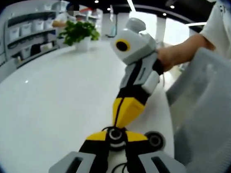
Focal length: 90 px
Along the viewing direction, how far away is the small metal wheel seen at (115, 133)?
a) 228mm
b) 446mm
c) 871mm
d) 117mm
d
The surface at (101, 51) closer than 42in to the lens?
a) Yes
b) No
a
